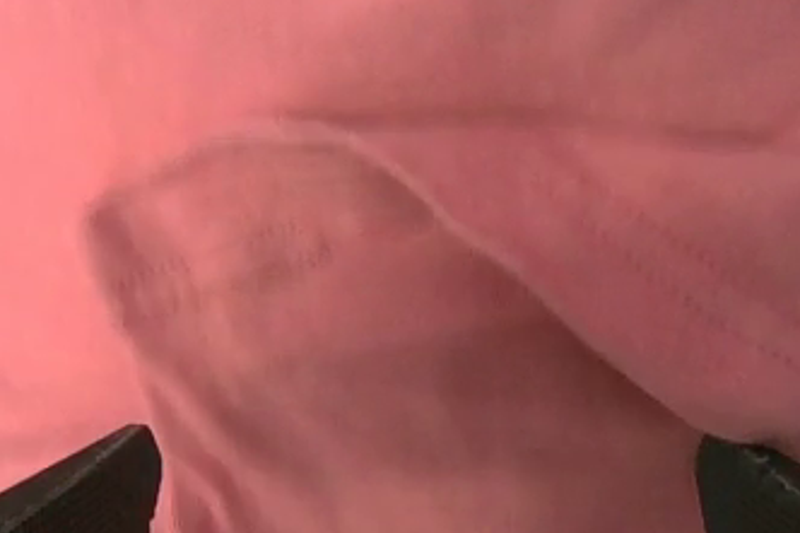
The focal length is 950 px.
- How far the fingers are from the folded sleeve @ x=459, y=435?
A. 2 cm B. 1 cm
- A. 2 cm
